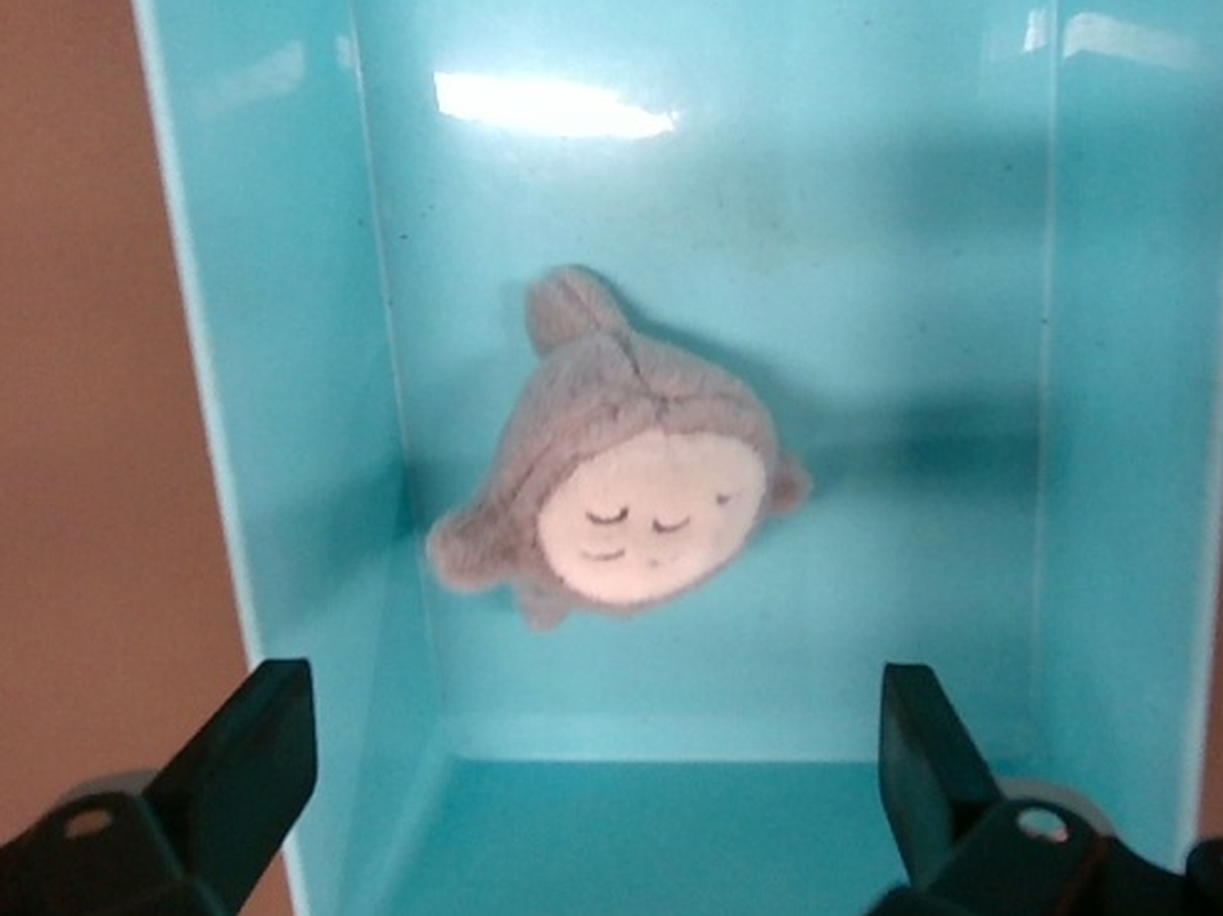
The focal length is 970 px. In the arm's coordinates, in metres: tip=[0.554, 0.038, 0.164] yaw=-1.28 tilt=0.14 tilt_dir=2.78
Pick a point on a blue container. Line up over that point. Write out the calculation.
Blue container: pixel (852, 48)
Going straight down, the gripper lands at: (651, 510)
Gap right in the image ≈ 0.059 m
Gap up in the image ≈ 0.126 m
Image right, in the arm's axes = (cos(yaw), sin(yaw)) = (cos(-1.28), sin(-1.28)) = (0.287, -0.958)
Image up, in the arm's axes = (-sin(yaw), cos(yaw)) = (0.958, 0.287)
Move = gap right × image right + gap up × image up = 0.059 × (0.287, -0.958) + 0.126 × (0.958, 0.287) = (0.138, -0.020) m
Goal = tip + move = (0.554, 0.038) + (0.138, -0.020) = (0.692, 0.018) m
Length of the move = √(0.138² + (-0.020)²) = 0.139 m
Lined up already (within 0.02 m)? 0.139 ≥ 0.02, so no
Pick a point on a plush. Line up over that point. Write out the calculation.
Plush: pixel (641, 467)
Going straight down, the gripper lands at: (651, 510)
Gap right in the image ≈ -0.003 m
Gap up in the image ≈ 0.012 m
Image right, in the arm's axes = (cos(yaw), sin(yaw)) = (cos(-1.28), sin(-1.28)) = (0.287, -0.958)
Image up, in the arm's axes = (-sin(yaw), cos(yaw)) = (0.958, 0.287)
Move = gap right × image right + gap up × image up = -0.003 × (0.287, -0.958) + 0.012 × (0.958, 0.287) = (0.011, 0.006) m
Goal = tip + move = (0.554, 0.038) + (0.011, 0.006) = (0.565, 0.044) m
Length of the move = √(0.011² + 0.006²) = 0.013 m
Lined up already (within 0.02 m)? 0.013 < 0.02, so yes
